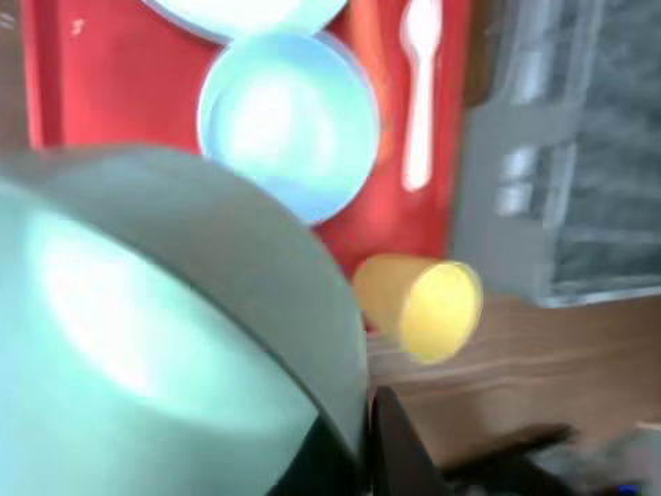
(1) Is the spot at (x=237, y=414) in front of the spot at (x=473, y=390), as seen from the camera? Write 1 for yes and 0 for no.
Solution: 1
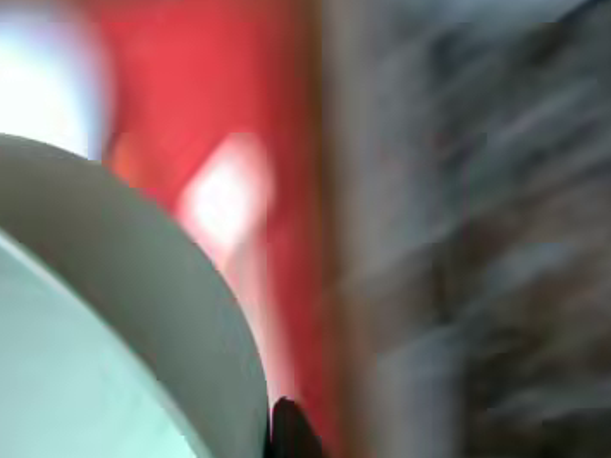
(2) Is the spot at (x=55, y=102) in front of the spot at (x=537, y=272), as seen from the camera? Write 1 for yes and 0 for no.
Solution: 0
